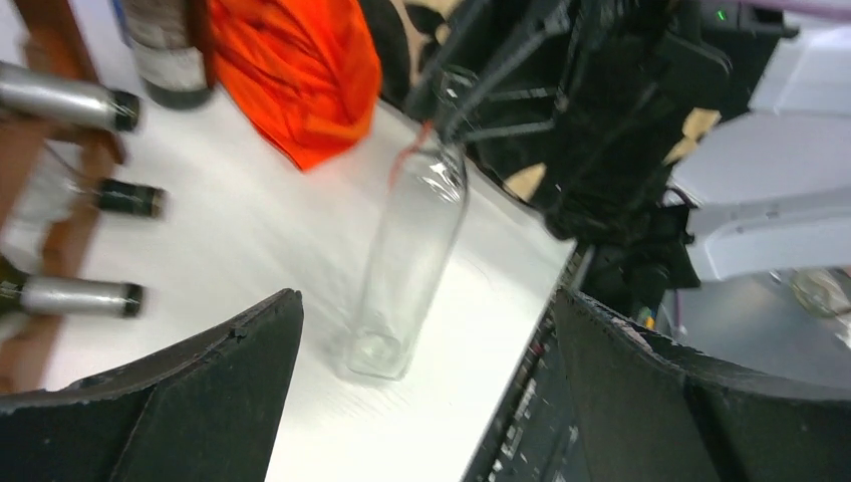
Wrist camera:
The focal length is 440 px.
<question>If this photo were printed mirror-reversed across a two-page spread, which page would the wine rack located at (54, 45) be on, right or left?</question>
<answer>right</answer>
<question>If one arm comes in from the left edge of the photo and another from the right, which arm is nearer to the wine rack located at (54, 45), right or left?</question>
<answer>left</answer>
